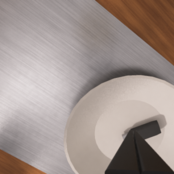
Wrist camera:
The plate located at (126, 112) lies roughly 8 centimetres from the fingertips.
